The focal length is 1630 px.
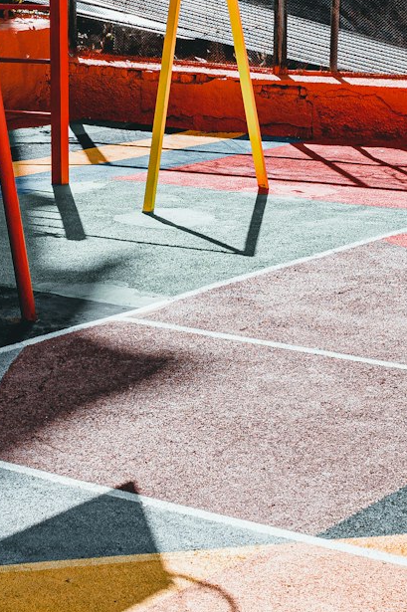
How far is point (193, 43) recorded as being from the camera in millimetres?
16764

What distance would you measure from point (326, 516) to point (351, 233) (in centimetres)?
407

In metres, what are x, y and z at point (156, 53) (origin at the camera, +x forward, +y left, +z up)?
(14.27, 0.41, 2.22)

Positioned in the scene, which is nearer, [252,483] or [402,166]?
[252,483]

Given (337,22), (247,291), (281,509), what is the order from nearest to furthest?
1. (281,509)
2. (247,291)
3. (337,22)

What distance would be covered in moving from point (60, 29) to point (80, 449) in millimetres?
5145

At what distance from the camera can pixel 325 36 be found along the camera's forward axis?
16.6 meters

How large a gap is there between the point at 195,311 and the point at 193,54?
10.0 m

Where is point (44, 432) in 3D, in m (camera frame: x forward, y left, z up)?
(5.25, 0.51, -0.40)

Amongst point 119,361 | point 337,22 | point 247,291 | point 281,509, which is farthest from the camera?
point 337,22

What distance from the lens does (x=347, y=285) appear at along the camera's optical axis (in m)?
7.31

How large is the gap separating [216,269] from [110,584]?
3.68 metres

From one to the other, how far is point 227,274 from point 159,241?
84 centimetres

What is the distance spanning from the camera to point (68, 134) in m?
10.4

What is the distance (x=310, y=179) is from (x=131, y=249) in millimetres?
2406

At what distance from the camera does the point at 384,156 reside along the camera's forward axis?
36.2ft

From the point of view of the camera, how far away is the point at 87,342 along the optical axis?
6.34m

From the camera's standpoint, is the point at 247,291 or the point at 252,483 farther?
the point at 247,291

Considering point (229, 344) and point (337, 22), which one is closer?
point (229, 344)

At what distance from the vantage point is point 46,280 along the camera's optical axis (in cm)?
742

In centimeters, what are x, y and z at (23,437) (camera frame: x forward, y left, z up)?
(519, 57, -41)

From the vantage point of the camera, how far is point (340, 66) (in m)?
15.6

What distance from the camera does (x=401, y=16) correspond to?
19727 millimetres
